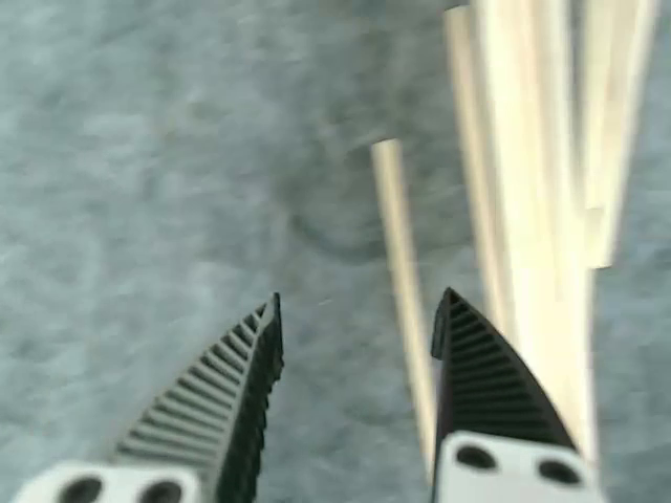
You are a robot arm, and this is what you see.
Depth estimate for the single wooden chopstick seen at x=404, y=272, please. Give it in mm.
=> 161 mm
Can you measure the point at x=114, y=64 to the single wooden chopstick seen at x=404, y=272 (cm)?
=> 11.3 cm
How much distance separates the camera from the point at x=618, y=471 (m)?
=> 0.175 m
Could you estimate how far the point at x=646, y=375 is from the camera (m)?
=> 0.171 m
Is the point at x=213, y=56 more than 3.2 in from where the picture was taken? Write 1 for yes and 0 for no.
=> 1
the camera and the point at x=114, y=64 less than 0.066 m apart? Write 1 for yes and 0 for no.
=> 0
